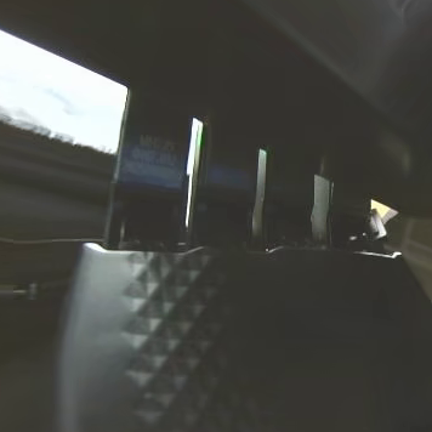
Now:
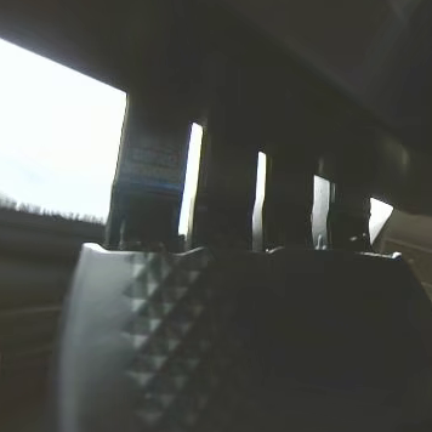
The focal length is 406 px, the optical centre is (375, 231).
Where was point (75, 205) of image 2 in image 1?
[106, 138]
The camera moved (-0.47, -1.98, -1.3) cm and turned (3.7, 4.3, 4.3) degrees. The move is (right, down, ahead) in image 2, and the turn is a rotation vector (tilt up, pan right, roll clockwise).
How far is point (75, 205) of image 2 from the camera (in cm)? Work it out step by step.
Same point in image 1: (106, 138)
Lens distortion: too large to triangulate
Depth: about 36.9 cm
